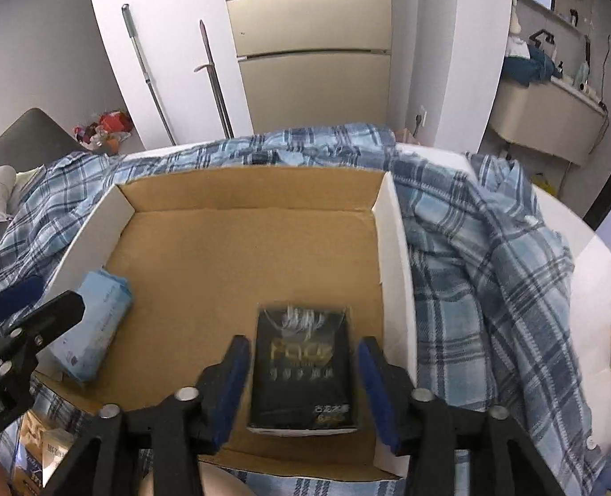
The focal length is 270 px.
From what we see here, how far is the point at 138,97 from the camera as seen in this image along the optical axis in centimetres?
125.0

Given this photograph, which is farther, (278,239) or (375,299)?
(278,239)

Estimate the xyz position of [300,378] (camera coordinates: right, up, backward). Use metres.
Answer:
(-0.002, -0.055, -0.107)

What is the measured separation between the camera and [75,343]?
0.408ft

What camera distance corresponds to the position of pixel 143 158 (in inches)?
11.72

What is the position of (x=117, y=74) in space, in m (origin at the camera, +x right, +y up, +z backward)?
(-1.113, 1.083, -1.100)

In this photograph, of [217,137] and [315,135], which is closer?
[315,135]

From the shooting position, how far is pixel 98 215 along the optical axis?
0.187 meters

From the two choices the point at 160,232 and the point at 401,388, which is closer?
the point at 401,388

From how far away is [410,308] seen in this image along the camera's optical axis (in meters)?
0.116

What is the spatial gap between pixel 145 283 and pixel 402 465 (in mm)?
201

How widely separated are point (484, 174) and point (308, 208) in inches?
7.74

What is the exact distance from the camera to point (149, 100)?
1279 mm

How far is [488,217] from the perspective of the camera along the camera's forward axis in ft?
0.502

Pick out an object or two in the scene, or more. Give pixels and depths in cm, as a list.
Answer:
- light blue tissue pack (97,322): 13.7 cm
- black tissue pack (302,367): 10.9 cm
- shallow cardboard box (390,251): 15.6 cm
- blue plaid shirt (479,264): 15.0 cm

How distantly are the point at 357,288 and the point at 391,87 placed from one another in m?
1.475

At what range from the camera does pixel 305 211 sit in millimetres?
213

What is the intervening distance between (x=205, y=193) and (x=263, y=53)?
2.719ft
